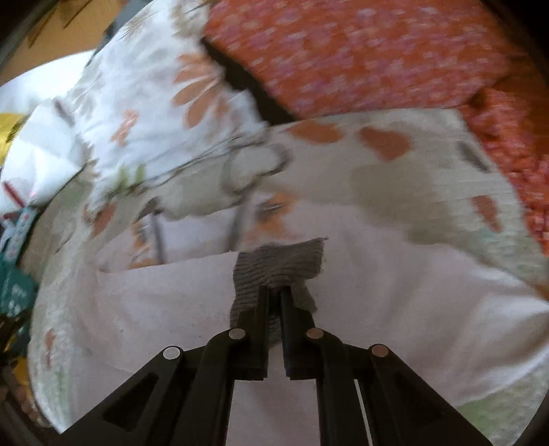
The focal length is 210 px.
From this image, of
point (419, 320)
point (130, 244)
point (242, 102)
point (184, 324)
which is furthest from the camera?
point (242, 102)

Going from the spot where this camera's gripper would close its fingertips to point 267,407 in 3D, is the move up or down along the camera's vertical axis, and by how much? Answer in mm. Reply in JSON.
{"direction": "down", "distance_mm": 98}

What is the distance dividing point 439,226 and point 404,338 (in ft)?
0.41

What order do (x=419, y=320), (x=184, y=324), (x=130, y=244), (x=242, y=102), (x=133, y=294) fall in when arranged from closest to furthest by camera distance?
(x=419, y=320), (x=184, y=324), (x=133, y=294), (x=130, y=244), (x=242, y=102)

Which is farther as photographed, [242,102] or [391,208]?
[242,102]

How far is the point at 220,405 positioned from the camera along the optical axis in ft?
0.14

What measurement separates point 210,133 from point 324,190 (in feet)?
0.69

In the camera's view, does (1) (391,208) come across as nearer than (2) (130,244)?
Yes

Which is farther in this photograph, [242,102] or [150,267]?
[242,102]

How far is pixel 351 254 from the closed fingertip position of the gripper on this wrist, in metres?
0.09

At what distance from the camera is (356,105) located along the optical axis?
0.33 meters

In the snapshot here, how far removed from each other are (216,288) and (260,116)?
0.31 metres

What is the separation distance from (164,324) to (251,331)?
15.1cm

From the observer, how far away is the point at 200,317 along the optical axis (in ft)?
0.59

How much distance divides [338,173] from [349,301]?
15.4 centimetres

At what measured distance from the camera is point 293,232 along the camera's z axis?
21.2 cm

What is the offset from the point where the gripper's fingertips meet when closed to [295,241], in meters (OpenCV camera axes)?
(0.022, -0.031, 0.076)

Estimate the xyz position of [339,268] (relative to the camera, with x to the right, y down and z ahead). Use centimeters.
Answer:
(6.1, 2.9, 18.2)

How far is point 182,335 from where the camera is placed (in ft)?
0.57

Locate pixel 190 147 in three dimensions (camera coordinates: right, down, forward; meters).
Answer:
(-0.135, -0.147, 0.311)

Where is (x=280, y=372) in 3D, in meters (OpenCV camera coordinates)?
(0.007, 0.108, 0.142)

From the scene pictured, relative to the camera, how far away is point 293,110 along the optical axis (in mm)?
362

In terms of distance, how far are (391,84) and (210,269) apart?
0.44 metres

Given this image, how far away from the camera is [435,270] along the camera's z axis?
0.15m

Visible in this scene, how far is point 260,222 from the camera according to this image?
0.23m

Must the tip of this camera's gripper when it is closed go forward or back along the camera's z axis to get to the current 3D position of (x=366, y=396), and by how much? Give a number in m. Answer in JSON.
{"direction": "back", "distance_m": 0.075}

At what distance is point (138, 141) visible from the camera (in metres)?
0.29
